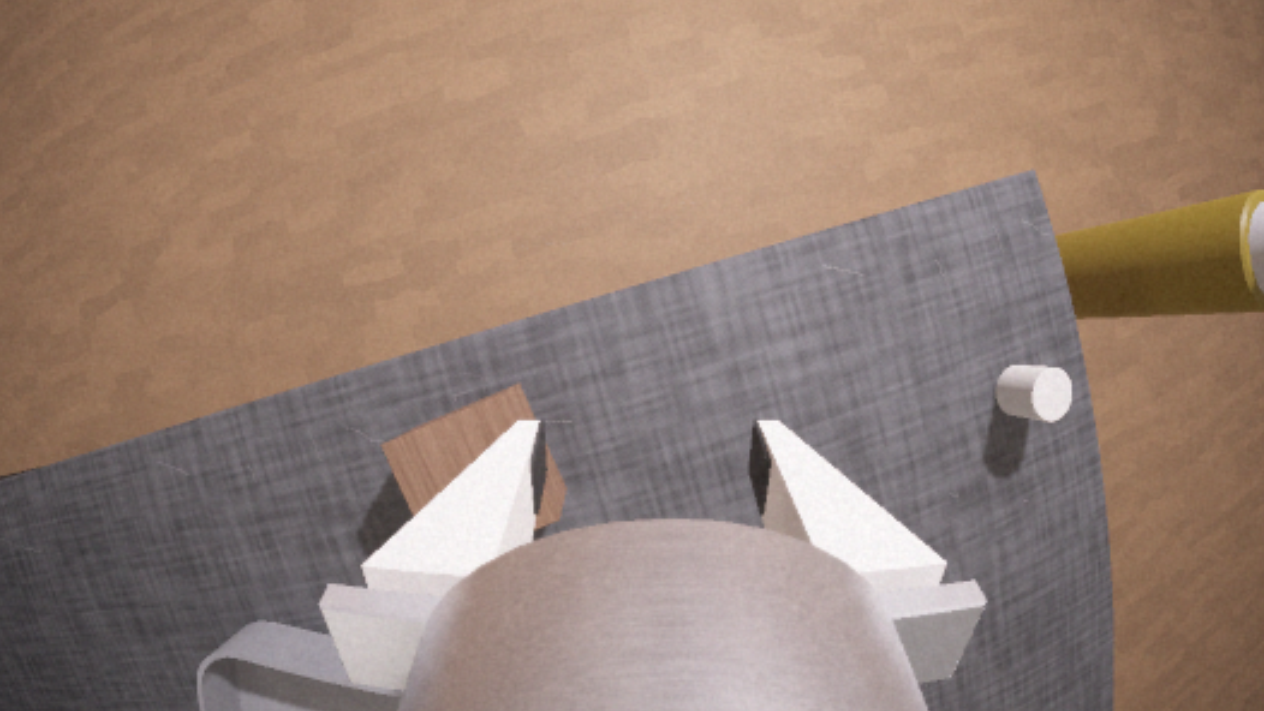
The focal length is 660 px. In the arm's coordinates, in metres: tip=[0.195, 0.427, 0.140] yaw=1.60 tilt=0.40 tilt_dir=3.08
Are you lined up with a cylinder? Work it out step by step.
Cylinder: pixel (1034, 392)
Spot straight below the gripper: (625, 386)
Offset right in the picture: about 0.204 m
Offset up in the picture: about -0.005 m
Picture right, in the arm's axes = (cos(yaw), sin(yaw)) = (cos(1.60), sin(1.60)) = (-0.029, 1.000)
Picture up, in the arm's axes = (-sin(yaw), cos(yaw)) = (-1.000, -0.029)
Move = offset right * picture right + offset up * picture up = 0.204 * (-0.029, 1.000) + (-0.005) * (-1.000, -0.029) = (-0.001, 0.204) m
New position = tip + move = (0.195, 0.427) + (-0.001, 0.204) = (0.194, 0.631) m
Length of the move = sqrt((-0.001)^2 + 0.204^2) = 0.204 m
Lined up (within 0.02 m)? 0.204 >= 0.02, so no
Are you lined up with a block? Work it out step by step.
Block: pixel (460, 445)
Spot straight below the gripper: (625, 386)
Offset right in the picture: about -0.069 m
Offset up in the picture: about -0.020 m
Picture right, in the arm's axes = (cos(yaw), sin(yaw)) = (cos(1.60), sin(1.60)) = (-0.029, 1.000)
Picture up, in the arm's axes = (-sin(yaw), cos(yaw)) = (-1.000, -0.029)
Move = offset right * picture right + offset up * picture up = -0.069 * (-0.029, 1.000) + (-0.020) * (-1.000, -0.029) = (0.022, -0.068) m
New position = tip + move = (0.195, 0.427) + (0.022, -0.068) = (0.217, 0.359) m
Length of the move = sqrt(0.022^2 + (-0.068)^2) = 0.071 m
Lined up (within 0.02 m)? 0.071 >= 0.02, so no
